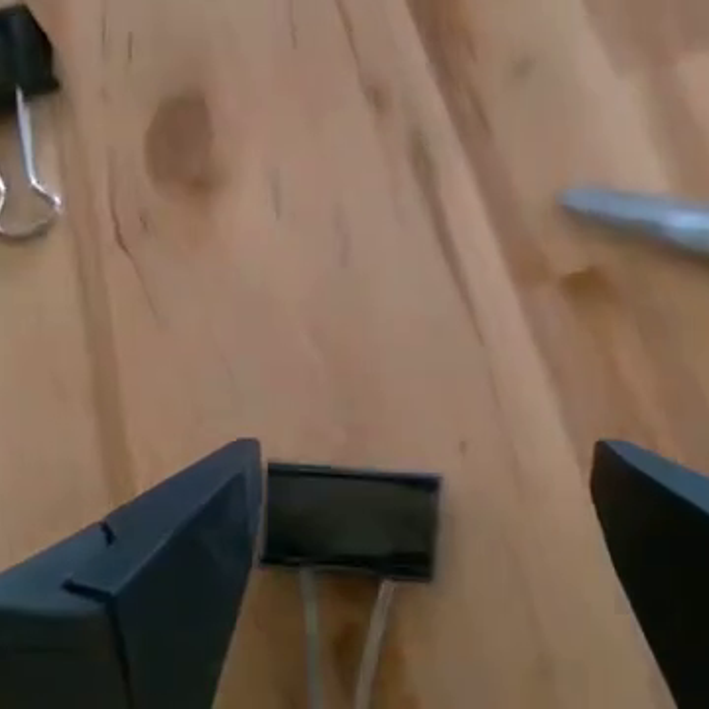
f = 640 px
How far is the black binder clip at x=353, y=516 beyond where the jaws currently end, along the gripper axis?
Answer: 0.9 cm
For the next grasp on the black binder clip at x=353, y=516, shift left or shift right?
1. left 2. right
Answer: 1
